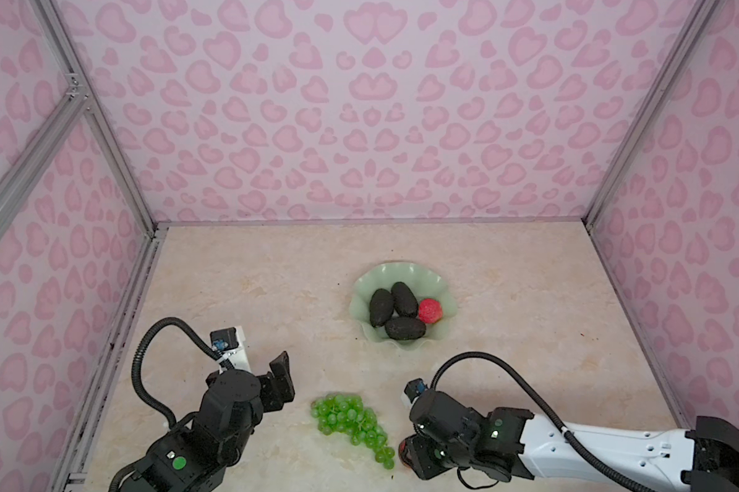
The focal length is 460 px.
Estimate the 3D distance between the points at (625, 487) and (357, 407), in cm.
48.5
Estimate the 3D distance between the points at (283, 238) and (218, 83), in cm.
40.9
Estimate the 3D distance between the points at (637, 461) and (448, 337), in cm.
53.1
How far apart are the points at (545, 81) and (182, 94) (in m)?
0.771
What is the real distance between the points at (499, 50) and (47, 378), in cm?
108.6
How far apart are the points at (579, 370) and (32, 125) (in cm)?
116.1
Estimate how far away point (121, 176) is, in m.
1.119
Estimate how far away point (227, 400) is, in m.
0.556
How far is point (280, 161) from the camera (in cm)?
112.4
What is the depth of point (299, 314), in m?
1.055
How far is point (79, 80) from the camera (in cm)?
92.6
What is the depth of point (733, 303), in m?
0.834
